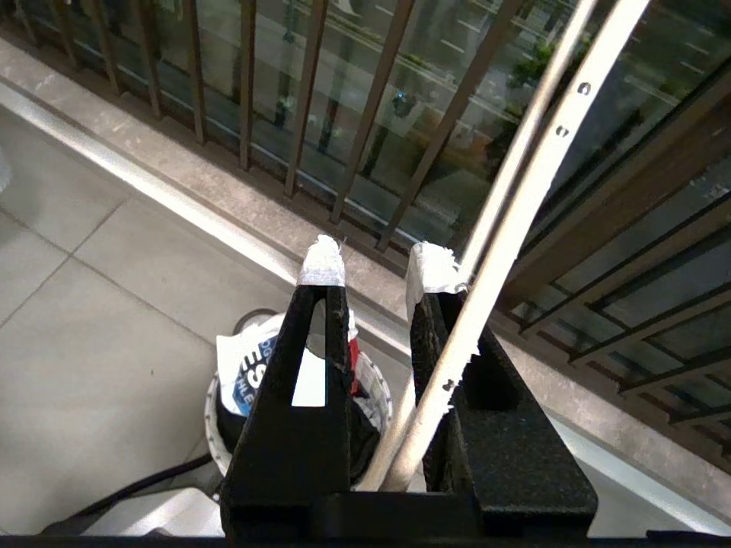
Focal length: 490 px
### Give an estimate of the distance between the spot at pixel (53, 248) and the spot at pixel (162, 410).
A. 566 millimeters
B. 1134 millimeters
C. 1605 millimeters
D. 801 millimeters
A

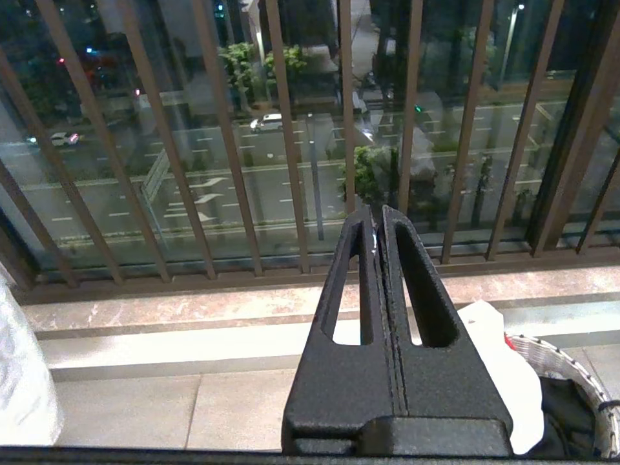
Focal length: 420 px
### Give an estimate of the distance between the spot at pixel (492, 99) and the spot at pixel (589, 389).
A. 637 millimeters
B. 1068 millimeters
A

